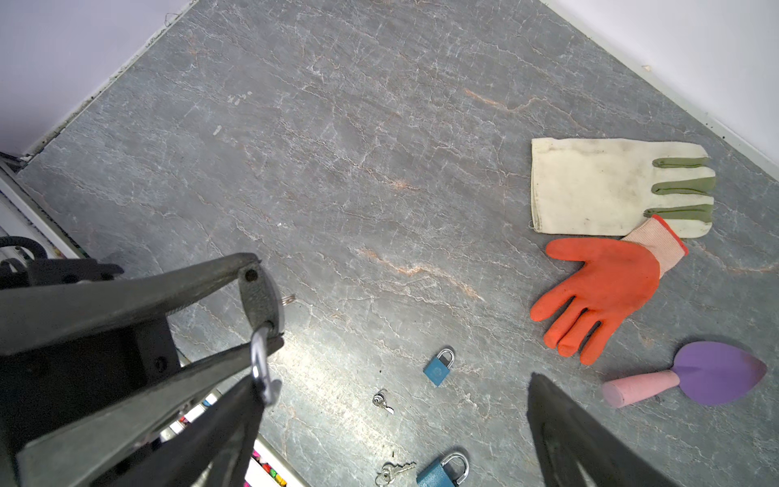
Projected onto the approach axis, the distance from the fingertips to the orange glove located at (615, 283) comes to 22.1 cm.
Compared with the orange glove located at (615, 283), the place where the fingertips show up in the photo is lower.
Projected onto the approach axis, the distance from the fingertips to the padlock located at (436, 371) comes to 17.0 cm.
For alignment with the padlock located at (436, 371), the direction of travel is right.
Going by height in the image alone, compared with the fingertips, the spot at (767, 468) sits lower.
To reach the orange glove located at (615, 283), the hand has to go right.
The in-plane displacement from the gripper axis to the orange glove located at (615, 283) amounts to 28.6 cm to the right and 12.2 cm down.
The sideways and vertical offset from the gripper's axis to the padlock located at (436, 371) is 5.6 cm to the right and 20.8 cm down.
